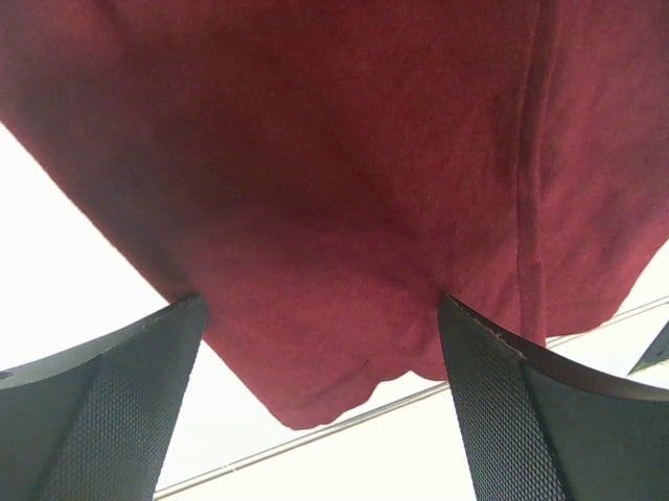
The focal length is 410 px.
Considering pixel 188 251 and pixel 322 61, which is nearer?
pixel 322 61

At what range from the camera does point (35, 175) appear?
0.334 feet

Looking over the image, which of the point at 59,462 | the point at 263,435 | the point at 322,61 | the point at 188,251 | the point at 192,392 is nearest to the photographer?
the point at 59,462

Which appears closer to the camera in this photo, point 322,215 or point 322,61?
point 322,61

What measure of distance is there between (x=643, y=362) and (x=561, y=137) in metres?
0.28

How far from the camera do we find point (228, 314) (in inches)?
5.80

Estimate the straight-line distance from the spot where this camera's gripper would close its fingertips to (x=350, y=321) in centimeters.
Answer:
2.5

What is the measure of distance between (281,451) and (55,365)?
0.682 feet

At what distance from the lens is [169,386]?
0.12 metres

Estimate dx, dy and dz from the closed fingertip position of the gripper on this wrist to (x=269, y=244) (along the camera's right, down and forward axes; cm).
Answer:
(-1.5, -2.0, -1.8)

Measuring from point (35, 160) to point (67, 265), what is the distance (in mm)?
36

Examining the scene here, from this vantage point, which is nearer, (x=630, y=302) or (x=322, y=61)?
(x=322, y=61)

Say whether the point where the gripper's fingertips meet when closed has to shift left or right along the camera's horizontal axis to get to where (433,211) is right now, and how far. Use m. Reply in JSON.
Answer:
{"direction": "right", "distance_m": 0.040}

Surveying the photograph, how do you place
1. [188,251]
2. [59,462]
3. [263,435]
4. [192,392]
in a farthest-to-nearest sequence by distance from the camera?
[263,435] → [192,392] → [188,251] → [59,462]

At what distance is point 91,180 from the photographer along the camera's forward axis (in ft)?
0.35

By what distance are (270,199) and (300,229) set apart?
1.5cm

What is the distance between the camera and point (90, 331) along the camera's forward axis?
0.14m

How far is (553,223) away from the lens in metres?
0.17

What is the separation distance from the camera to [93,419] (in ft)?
0.27

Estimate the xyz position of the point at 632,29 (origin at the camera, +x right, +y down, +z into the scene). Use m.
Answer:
(0.086, -0.065, 0.118)

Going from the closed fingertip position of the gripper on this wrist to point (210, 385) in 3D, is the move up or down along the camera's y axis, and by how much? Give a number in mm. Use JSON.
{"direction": "down", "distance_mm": 45}

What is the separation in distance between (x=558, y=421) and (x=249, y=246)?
9.5 cm

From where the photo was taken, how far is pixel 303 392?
0.623ft

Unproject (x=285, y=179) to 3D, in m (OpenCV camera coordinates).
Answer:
(-0.014, -0.022, 0.117)

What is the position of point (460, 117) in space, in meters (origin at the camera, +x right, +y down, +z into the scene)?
(0.038, -0.041, 0.123)

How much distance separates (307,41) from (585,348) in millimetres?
271

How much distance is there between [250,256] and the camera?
13.2cm
